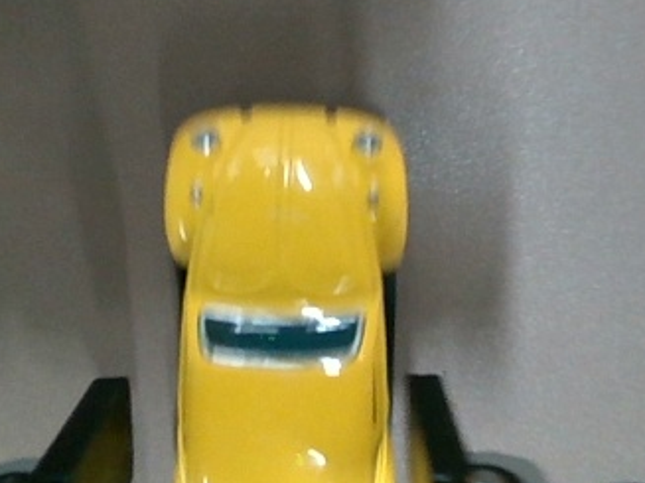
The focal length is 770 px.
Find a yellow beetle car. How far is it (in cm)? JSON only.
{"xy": [286, 196], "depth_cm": 13.2}
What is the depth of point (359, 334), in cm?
12.9
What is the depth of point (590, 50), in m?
0.16
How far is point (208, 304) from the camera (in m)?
0.13
